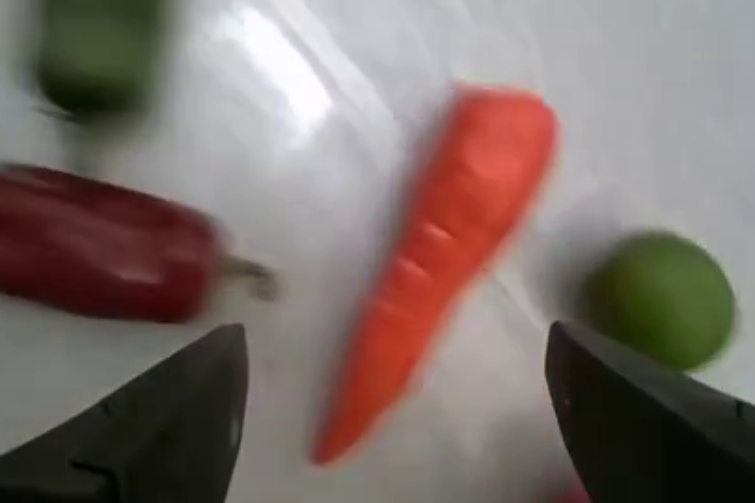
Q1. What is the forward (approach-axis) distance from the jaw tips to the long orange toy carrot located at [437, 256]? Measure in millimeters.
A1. The along-axis distance from the fingertips to the long orange toy carrot located at [437, 256] works out to 96 millimeters.

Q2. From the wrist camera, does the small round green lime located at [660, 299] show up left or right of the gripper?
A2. Measured against the claw, the small round green lime located at [660, 299] lies right.

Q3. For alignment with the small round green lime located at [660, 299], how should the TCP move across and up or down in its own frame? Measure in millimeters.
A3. To center the small round green lime located at [660, 299] on the tool axis, the gripper moves 102 millimeters to the right and 36 millimeters down.

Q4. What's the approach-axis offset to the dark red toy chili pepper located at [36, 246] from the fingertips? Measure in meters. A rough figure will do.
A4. Moving straight along its axis, the tool tip reaches the level of the dark red toy chili pepper located at [36, 246] after 0.08 meters.

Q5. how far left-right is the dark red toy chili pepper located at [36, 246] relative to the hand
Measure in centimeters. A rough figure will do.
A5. Centering the tool tip on the dark red toy chili pepper located at [36, 246] calls for a sideways translation of 11 centimeters to the left.

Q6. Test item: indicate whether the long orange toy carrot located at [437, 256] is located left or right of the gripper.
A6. To center on the long orange toy carrot located at [437, 256], the arm must translate right.

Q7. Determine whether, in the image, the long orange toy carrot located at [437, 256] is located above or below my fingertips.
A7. In the image, the long orange toy carrot located at [437, 256] is above the fingertips.

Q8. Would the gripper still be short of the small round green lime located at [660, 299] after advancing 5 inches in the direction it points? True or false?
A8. false

